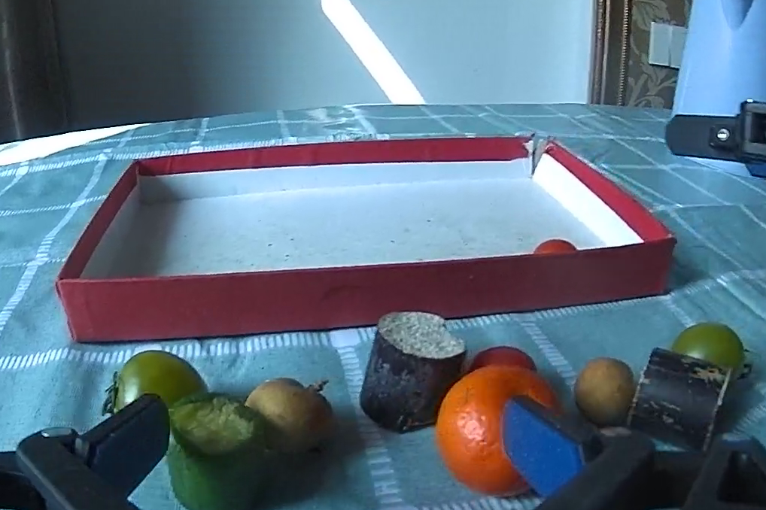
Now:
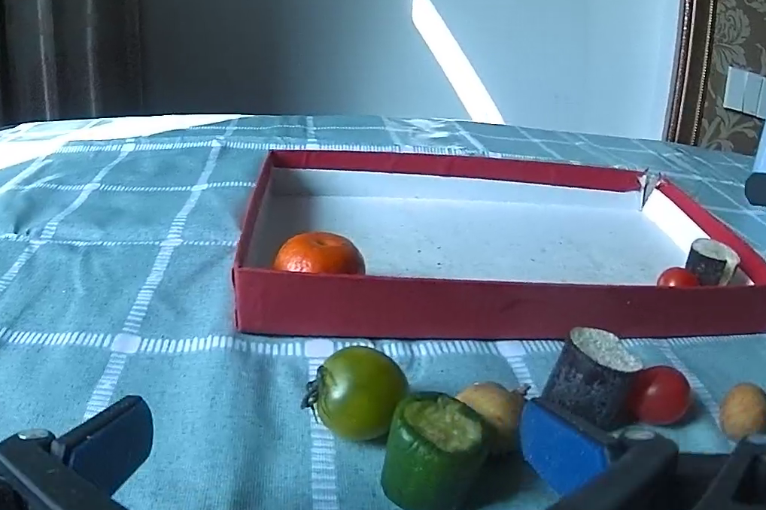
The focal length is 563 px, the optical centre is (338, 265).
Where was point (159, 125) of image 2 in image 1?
[58, 145]
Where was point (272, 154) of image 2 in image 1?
[137, 164]
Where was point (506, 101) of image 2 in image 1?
[425, 80]
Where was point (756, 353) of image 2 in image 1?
[645, 319]
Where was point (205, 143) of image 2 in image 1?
[93, 158]
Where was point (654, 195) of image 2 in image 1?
[543, 160]
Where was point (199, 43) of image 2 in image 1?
[115, 55]
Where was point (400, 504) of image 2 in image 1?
[187, 506]
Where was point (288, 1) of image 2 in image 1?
[198, 3]
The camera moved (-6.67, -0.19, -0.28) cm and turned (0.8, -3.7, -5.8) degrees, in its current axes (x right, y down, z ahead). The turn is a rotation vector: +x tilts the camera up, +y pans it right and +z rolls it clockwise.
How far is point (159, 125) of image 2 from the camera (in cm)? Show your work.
In image 1: (58, 145)
Lens distortion: too large to triangulate
Depth: about 61.3 cm
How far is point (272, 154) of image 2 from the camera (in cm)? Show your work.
In image 1: (137, 164)
Lens distortion: too large to triangulate
Depth: about 40.3 cm
